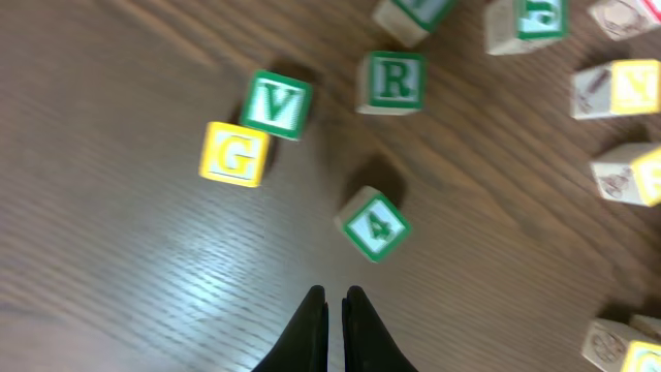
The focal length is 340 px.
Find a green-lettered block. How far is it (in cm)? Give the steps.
Position in the image: (276, 107)
Endpoints: (248, 96), (307, 113)
Size in pixels = sqrt((307 - 248)^2 + (113 - 96)^2) = 61 px
Real size: about 3.1 cm
Distance = focal length * real size / size in pixels = 340 * 3.1 / 61 = 17.3 cm
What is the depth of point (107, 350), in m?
0.21
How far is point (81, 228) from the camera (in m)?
0.20
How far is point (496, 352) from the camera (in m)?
0.24
